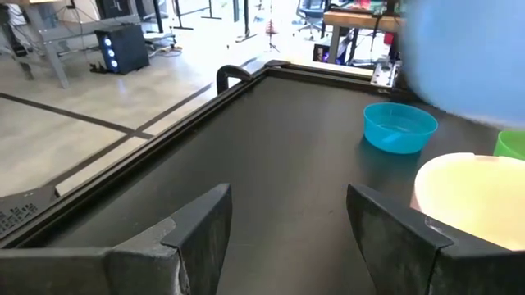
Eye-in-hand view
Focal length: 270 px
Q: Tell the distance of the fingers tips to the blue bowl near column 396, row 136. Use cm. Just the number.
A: 36.2
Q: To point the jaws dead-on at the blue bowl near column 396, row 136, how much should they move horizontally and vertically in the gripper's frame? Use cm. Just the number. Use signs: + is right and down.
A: 19.4, 6.6
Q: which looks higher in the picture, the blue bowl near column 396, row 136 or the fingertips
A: the blue bowl near column 396, row 136
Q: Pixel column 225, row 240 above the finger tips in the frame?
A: no
